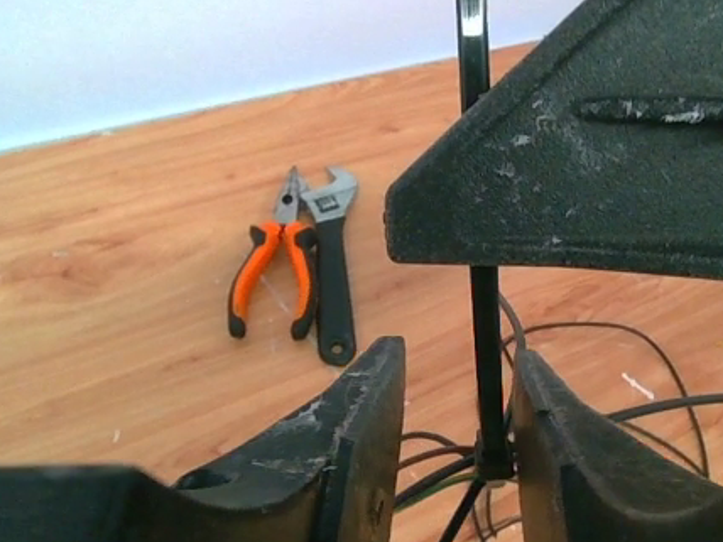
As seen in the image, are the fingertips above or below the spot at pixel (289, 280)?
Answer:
below
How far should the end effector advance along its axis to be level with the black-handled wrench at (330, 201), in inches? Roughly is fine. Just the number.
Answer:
11
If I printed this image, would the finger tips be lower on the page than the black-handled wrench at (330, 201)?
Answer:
yes
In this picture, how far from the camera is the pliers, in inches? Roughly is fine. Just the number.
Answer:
19
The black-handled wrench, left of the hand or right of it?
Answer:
left
